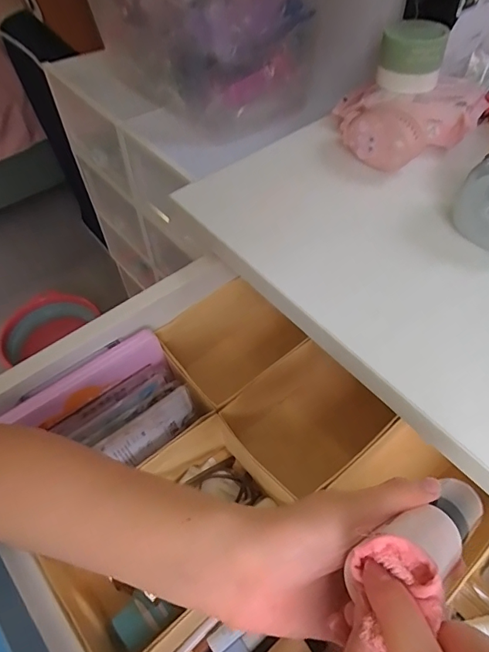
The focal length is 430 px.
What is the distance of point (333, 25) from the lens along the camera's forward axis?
0.538m

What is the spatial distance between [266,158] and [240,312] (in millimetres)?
169

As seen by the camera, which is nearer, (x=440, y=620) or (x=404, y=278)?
(x=440, y=620)

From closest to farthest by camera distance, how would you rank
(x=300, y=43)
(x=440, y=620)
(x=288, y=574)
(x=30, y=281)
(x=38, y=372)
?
(x=440, y=620) → (x=288, y=574) → (x=38, y=372) → (x=300, y=43) → (x=30, y=281)

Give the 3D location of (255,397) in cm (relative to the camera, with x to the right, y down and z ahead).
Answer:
(1.2, 7.3, 42.8)

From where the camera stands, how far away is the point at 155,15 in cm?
57.2

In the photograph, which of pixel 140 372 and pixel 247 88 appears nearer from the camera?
pixel 140 372

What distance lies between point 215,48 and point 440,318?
37.7 cm

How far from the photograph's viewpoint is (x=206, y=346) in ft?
1.718

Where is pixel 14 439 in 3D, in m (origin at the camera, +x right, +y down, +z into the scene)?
(-0.140, 0.070, 0.269)

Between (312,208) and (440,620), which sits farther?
(312,208)

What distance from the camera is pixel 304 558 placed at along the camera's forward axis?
17.6 centimetres

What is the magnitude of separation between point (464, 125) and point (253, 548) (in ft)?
1.538

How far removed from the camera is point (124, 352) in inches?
16.03

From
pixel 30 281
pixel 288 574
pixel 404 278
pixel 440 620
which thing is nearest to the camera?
pixel 440 620

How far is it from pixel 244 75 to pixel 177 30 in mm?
84

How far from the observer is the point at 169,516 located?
7.78 inches

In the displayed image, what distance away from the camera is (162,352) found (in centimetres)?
43.7

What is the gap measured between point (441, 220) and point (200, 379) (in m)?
0.322

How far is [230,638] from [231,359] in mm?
300

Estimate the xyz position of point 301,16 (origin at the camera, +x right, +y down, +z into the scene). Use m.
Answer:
(0.065, -0.347, 0.519)

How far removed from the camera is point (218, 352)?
21.14 inches

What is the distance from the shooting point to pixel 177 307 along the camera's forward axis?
0.456 meters
